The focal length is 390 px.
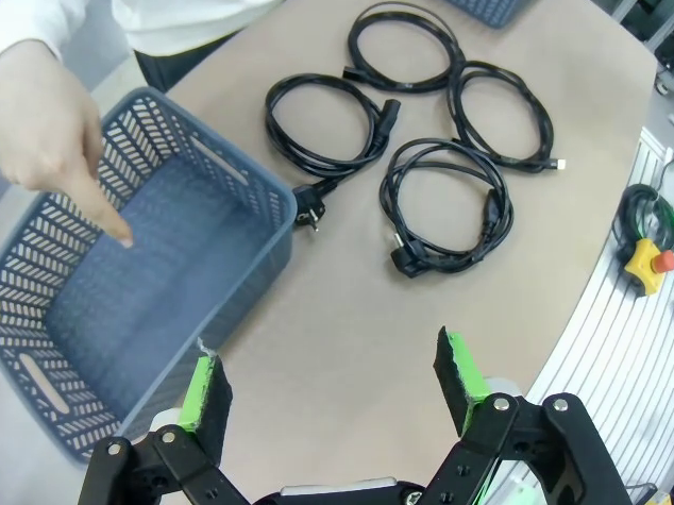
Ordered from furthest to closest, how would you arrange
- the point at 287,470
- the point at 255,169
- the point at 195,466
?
the point at 287,470 > the point at 255,169 > the point at 195,466

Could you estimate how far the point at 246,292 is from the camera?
0.32 metres

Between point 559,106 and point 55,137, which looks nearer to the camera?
point 55,137

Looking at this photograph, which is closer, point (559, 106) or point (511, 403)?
point (511, 403)

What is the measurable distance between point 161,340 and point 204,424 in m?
0.32

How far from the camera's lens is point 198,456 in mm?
85

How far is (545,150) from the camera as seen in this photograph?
457 millimetres

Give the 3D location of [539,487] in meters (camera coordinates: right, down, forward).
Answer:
(0.322, 0.372, 0.471)

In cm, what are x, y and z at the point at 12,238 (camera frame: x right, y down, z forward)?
(-32.1, -1.5, 28.4)

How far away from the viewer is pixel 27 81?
16.8cm

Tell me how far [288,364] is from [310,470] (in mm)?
118

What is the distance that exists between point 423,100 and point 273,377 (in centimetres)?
39.2

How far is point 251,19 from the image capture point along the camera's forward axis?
50.0 cm

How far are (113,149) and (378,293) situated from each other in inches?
12.82

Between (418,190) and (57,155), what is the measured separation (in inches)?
14.63

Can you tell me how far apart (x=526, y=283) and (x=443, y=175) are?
16.4 cm

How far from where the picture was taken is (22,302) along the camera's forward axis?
335 millimetres

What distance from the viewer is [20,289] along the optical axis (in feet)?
1.06

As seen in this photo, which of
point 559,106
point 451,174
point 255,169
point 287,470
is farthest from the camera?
point 559,106

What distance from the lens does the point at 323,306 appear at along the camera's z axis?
0.41 m

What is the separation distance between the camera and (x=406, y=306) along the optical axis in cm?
41.0

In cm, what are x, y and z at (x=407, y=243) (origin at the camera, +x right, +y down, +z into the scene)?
(7.3, -0.9, 39.4)
